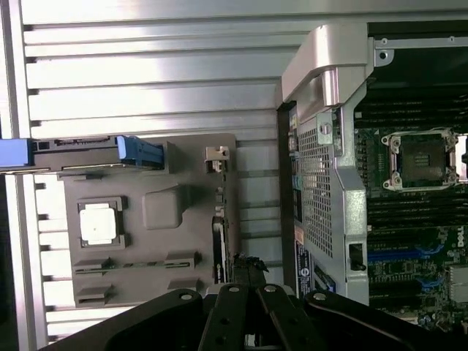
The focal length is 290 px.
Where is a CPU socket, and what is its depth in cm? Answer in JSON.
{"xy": [423, 157], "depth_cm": 35.8}
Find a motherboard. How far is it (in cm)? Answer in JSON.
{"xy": [410, 131], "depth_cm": 35.6}
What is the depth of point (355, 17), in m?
0.37
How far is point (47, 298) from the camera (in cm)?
37.1
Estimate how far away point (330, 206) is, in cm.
23.4
